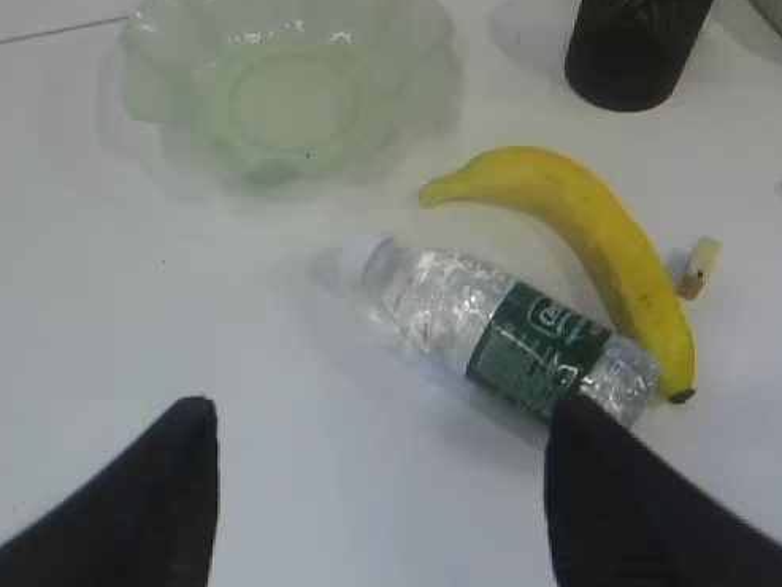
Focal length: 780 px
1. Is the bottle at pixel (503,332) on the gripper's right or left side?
Looks like right.
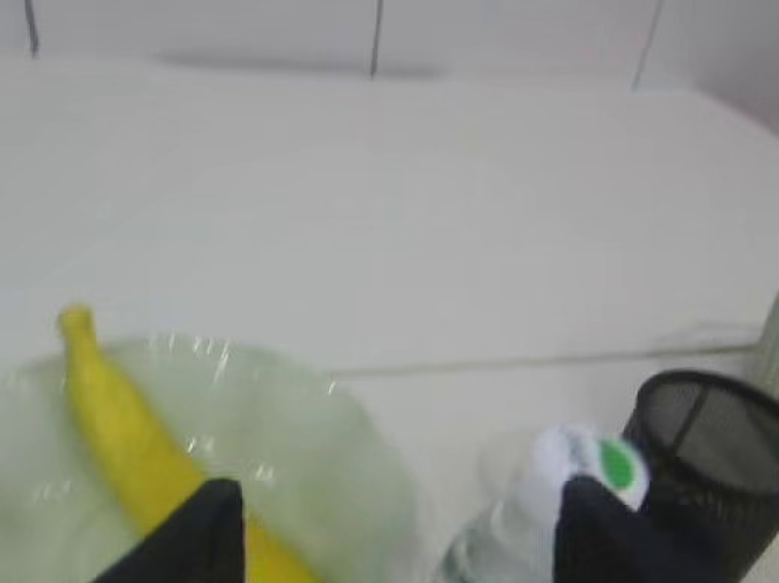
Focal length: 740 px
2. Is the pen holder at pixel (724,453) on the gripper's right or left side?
Looks like right.
